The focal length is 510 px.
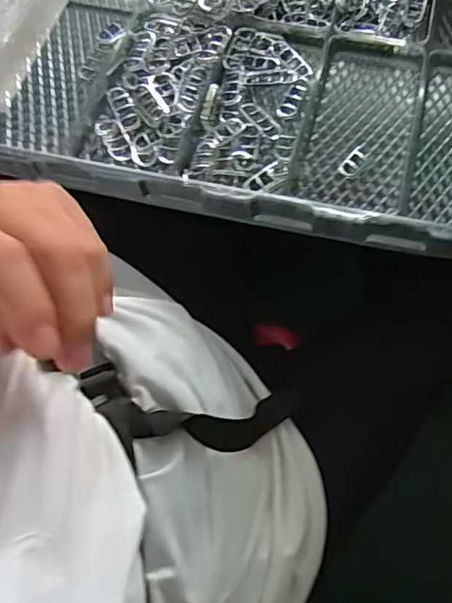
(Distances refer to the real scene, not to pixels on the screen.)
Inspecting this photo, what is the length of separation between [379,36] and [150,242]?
328mm

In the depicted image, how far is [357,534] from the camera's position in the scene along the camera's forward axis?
1143 mm

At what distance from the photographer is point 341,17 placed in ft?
1.580

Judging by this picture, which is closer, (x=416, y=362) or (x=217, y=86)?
(x=217, y=86)

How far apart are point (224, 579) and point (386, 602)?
0.824 m

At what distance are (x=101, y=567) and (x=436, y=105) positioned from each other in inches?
17.25

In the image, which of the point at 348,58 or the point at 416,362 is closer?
the point at 348,58

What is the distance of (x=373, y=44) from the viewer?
18.64 inches

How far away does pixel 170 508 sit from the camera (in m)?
0.380

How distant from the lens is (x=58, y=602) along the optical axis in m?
0.292

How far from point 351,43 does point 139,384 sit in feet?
1.223

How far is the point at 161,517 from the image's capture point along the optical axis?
375 millimetres

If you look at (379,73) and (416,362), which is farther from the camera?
(416,362)

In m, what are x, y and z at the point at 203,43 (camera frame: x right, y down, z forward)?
(-0.024, -0.268, 0.505)

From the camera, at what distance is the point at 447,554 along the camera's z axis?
1.067 meters

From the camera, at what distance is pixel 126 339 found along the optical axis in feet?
1.385

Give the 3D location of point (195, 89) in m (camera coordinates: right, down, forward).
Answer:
(-0.029, -0.211, 0.492)

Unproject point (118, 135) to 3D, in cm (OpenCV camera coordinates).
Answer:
(-9.9, -16.6, 51.1)

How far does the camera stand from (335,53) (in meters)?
0.478

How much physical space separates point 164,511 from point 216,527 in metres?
0.050

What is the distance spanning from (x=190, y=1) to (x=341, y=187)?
26.6 cm
